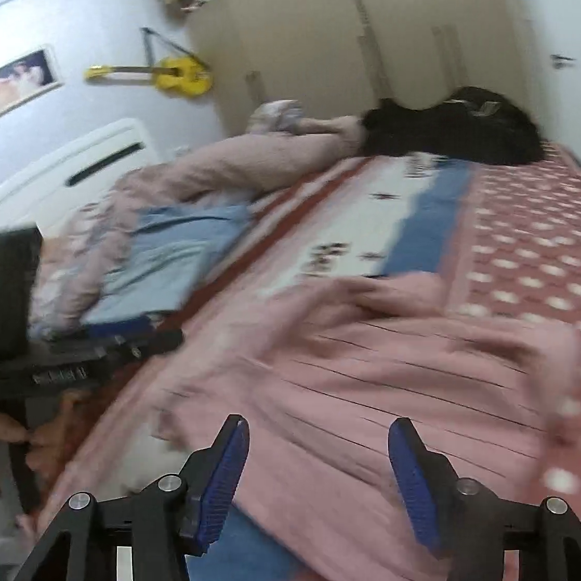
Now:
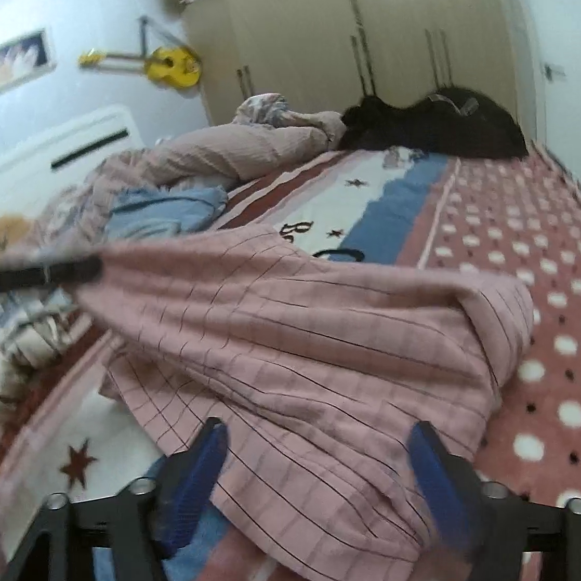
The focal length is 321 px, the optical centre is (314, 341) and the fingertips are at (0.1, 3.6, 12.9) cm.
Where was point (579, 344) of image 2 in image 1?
out of view
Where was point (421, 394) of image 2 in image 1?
[473, 440]
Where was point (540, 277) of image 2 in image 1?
[573, 303]
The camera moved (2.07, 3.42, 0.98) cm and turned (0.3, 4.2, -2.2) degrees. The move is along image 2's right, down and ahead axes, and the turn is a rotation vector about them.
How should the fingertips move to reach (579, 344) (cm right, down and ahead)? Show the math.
Match in image 1: out of view, so can't triangulate
Depth ≈ 17.4 cm
Right of the camera ≈ 19.3 cm
Down from the camera ≈ 0.2 cm
Offset = (right, down, depth) − fingertips = (19.3, 0.2, 17.4) − (0.1, 3.6, 12.9) = (19.2, -3.4, 4.5) cm
Between the fingers? no
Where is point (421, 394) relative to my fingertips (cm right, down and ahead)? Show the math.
Match in image 1: (473, 440)
Lens distortion: too large to triangulate
Depth ≈ 14.1 cm
Right of the camera ≈ 4.9 cm
Down from the camera ≈ 2.5 cm
Offset = (right, down, depth) − fingertips = (4.9, 2.5, 14.1) − (0.1, 3.6, 12.9) = (4.8, -1.1, 1.2) cm
Between the fingers? maybe
